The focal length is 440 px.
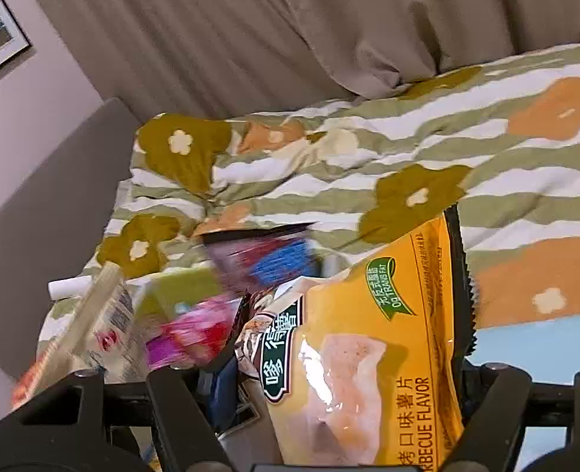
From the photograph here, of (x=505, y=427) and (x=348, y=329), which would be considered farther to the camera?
(x=348, y=329)

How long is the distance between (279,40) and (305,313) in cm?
141.0

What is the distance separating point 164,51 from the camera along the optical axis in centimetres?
149.0

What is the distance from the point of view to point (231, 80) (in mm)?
1539

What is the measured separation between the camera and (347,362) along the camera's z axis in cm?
11.3

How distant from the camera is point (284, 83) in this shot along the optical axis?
1497 mm

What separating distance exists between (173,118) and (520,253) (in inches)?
41.94

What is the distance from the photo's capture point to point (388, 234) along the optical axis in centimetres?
83.7

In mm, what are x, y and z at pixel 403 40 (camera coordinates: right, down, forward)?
(331, -593, 1195)

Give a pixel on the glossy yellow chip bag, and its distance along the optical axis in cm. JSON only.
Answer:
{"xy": [370, 351], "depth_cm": 11.3}

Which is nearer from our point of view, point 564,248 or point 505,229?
point 564,248

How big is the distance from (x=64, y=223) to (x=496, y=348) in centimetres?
135.6

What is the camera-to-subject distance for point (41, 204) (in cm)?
127.5

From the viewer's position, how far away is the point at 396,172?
0.952 m

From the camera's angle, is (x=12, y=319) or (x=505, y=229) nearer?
(x=505, y=229)

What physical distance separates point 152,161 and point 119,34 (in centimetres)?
60.3

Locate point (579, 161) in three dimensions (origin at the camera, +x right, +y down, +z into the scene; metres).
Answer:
(0.545, -0.146, 0.688)

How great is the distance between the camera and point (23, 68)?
1.355 metres

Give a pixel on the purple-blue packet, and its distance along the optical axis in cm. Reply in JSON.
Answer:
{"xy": [265, 257], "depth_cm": 34.1}
